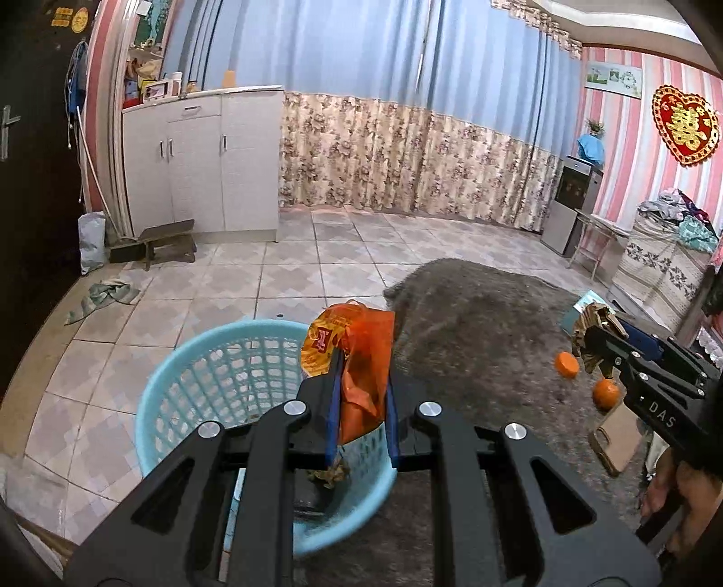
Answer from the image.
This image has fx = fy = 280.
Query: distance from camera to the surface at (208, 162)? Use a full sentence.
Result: Judging by eye, the surface at (208, 162) is 1.26 m from the camera.
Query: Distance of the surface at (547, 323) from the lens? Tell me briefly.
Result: The depth of the surface at (547, 323) is 0.37 m.
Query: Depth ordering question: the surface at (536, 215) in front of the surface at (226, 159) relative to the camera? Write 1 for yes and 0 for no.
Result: 0
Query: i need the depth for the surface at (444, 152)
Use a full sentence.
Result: From the lens, the surface at (444, 152) is about 2.13 m away.
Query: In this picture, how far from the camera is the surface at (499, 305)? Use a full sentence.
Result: The camera is separated from the surface at (499, 305) by 0.39 m.
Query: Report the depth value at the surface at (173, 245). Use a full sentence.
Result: Judging by eye, the surface at (173, 245) is 1.35 m from the camera.
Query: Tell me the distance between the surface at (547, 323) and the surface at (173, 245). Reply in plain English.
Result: Straight-line distance, the surface at (547, 323) to the surface at (173, 245): 1.72 m.
